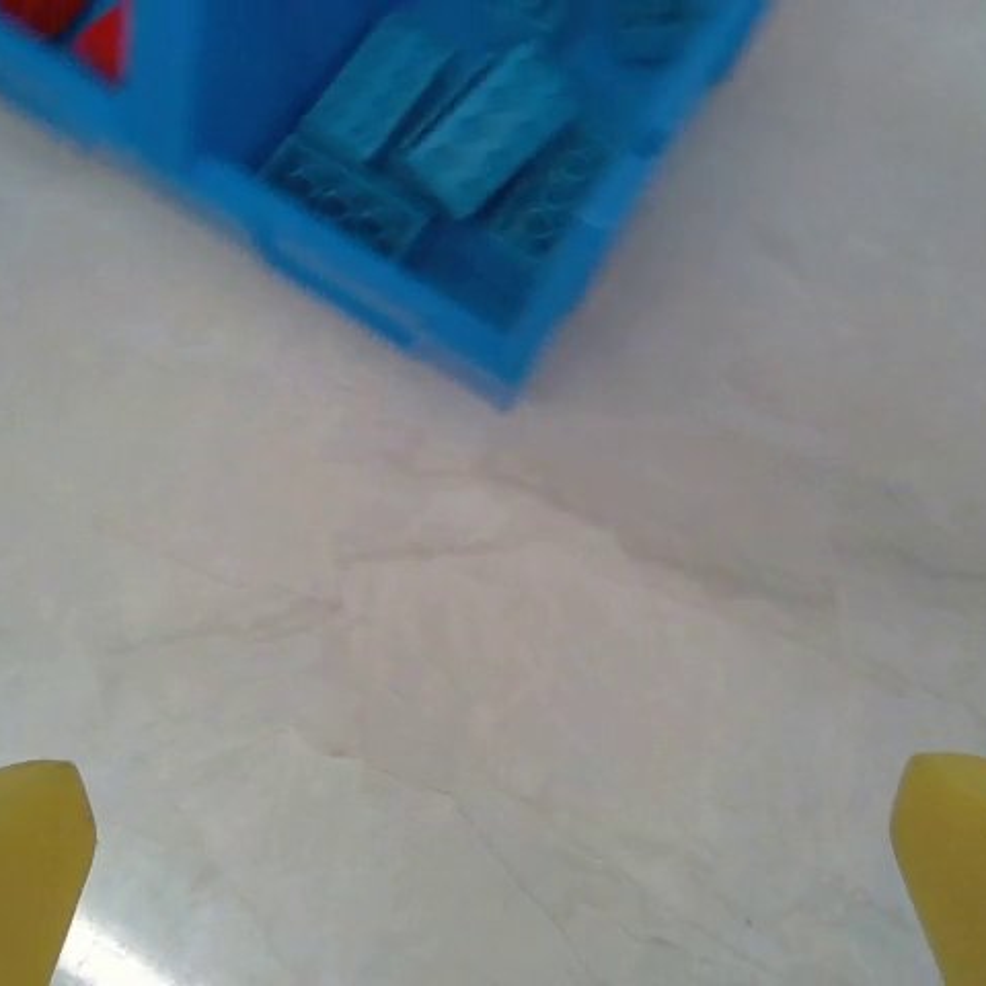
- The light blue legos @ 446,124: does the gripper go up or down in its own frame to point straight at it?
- up
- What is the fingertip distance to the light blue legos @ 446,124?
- 275 mm
